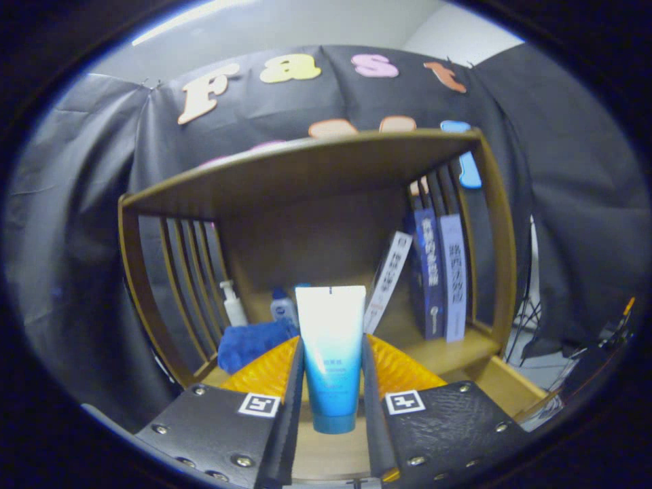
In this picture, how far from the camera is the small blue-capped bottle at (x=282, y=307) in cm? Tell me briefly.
The depth is 52.6 cm.
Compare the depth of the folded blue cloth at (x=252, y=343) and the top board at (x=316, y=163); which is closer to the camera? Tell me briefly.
The top board sits closer.
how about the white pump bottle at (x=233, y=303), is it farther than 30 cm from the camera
yes
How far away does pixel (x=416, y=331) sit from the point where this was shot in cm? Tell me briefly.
Somewhere near 40.0 cm.
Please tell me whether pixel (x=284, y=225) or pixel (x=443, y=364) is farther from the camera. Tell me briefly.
Pixel (x=284, y=225) is further away.
